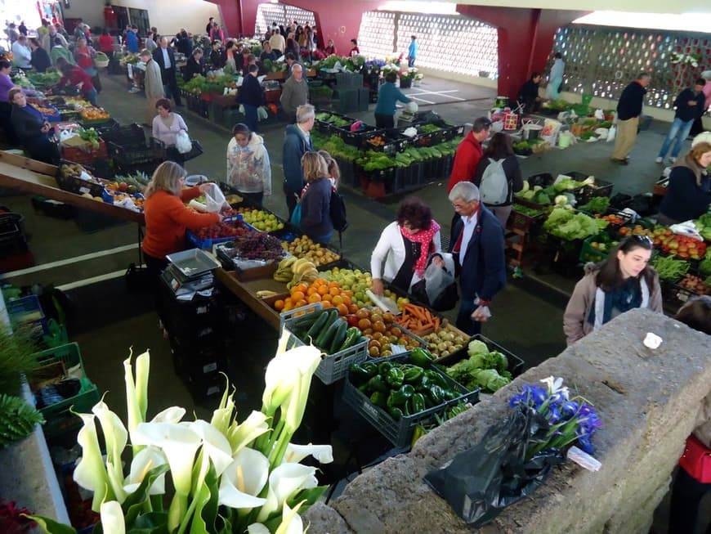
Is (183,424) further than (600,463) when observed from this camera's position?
No

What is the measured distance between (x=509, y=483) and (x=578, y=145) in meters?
12.0

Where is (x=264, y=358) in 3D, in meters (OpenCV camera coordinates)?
(-0.91, 0.92, 5.20)

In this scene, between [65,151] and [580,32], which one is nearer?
[65,151]

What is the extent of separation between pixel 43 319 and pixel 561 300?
5.49 metres

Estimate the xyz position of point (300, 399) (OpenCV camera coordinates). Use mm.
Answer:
(-125, 301, 1178)

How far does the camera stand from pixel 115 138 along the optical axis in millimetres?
8875

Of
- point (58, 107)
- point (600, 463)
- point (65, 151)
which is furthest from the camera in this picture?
point (58, 107)

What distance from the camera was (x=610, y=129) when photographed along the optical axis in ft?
39.7

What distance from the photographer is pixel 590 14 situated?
1491 cm

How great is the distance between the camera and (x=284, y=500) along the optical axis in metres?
1.14

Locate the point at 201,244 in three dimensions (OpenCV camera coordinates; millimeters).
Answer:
(-1528, -227, 5145)

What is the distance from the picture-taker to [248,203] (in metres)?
6.48

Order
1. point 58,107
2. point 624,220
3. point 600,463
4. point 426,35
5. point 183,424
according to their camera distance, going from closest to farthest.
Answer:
point 183,424, point 600,463, point 624,220, point 58,107, point 426,35

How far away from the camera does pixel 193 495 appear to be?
114 centimetres

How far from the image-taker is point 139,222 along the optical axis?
5891 mm

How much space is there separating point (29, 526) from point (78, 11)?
3478 centimetres

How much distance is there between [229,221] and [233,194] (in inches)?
40.4

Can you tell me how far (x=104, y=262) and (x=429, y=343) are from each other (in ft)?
15.6

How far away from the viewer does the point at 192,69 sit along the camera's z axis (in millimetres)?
14398

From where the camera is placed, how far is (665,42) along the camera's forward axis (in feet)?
45.1

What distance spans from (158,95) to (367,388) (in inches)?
403

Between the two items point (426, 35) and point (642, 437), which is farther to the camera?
point (426, 35)
